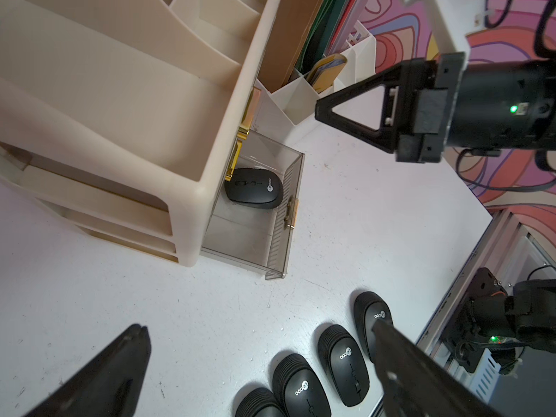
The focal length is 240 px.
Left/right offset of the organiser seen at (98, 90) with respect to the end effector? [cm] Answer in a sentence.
Seen from the wrist camera, the organiser seen at (98, 90) is offset from the fingertips by 9.2 centimetres left.
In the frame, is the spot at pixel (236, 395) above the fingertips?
No.
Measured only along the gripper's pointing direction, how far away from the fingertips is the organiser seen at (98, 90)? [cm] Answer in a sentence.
The organiser seen at (98, 90) lies ahead of the gripper tips, along the gripper axis, by 8.7 centimetres.
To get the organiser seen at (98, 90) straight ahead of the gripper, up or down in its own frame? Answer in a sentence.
To aim directly at the organiser seen at (98, 90), the end effector must shift, in its own frame, up.
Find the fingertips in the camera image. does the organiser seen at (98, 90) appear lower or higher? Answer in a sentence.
The organiser seen at (98, 90) is higher in the camera image.
